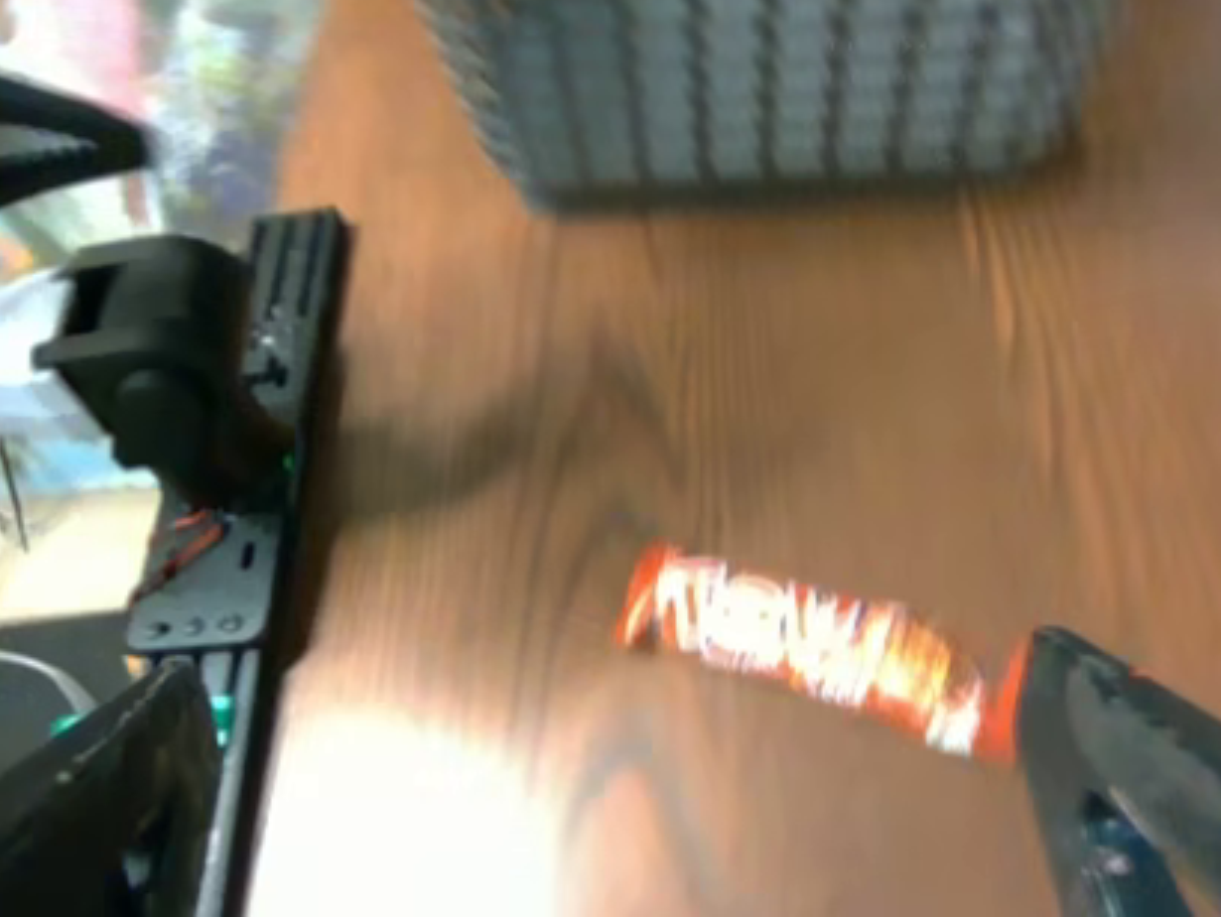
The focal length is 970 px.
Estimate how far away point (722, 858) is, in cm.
39.6
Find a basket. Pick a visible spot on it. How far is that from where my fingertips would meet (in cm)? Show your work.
Where the fingertips would meet: at (593, 731), depth ≈ 9.5 cm
Basket: at (746, 19), depth ≈ 47.2 cm
Forward = object depth - fingertip depth = 47.2 - 9.5 = 37.7 cm
Right of the fingertips ≈ 7.4 cm
Down from the fingertips ≈ -21.0 cm
Distance = √(forward² + right² + down²) = √(37.7² + 7.4² + (-21.0)²) = 43.8 cm
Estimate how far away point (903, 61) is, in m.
0.489
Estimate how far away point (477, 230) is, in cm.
64.0
